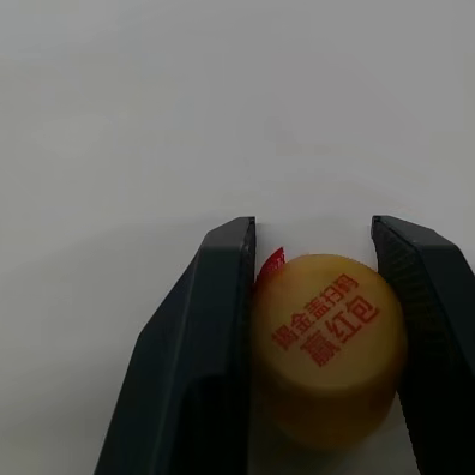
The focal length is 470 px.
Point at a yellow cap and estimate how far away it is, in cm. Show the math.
Pixel: (328, 322)
Edges: (329, 256), (329, 448)
Size in pixels = 448 − 256 = 192 px
Physical size ≈ 3.2 cm
Depth = focal length × physical size ÷ size in pixels = 470 × 3.2 ÷ 192 = 7.8 cm
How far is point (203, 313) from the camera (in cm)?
6.4
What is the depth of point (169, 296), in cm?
7.0
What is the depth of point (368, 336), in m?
0.07
